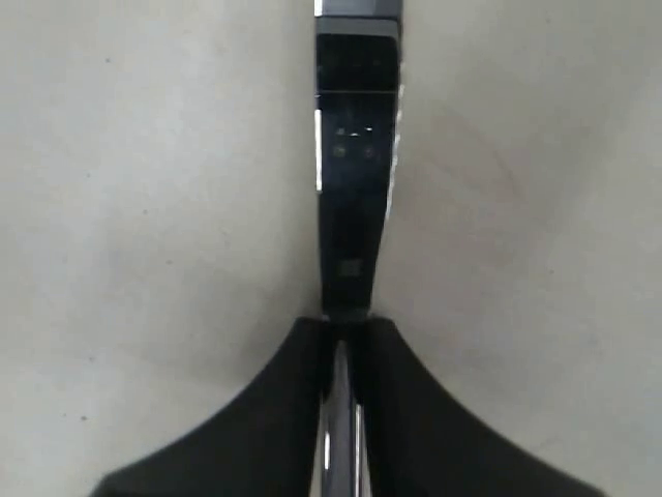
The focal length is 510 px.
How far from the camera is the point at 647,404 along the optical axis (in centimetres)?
12.5

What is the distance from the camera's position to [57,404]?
0.417ft

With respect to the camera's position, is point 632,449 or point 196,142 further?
point 632,449

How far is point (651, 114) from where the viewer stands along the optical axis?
0.10 metres

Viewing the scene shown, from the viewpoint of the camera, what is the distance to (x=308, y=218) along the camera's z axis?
110mm

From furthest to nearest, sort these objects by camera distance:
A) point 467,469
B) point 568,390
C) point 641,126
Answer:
1. point 568,390
2. point 641,126
3. point 467,469

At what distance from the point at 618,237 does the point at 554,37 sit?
45 mm

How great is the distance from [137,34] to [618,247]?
108mm

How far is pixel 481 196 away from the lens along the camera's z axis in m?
0.11

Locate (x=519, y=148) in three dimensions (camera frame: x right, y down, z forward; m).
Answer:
(0.039, -0.016, 0.104)

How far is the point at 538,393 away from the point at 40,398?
0.12 m

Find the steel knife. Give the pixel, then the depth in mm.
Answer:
(357, 154), 98 mm

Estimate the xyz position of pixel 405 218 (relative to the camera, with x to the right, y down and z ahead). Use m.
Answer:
(0.016, -0.002, 0.110)

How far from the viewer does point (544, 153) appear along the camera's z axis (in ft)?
0.34

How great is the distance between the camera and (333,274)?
108 millimetres

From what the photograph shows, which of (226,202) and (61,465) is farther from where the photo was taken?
(61,465)

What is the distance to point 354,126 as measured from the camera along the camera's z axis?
97 millimetres

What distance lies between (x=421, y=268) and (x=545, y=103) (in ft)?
0.14
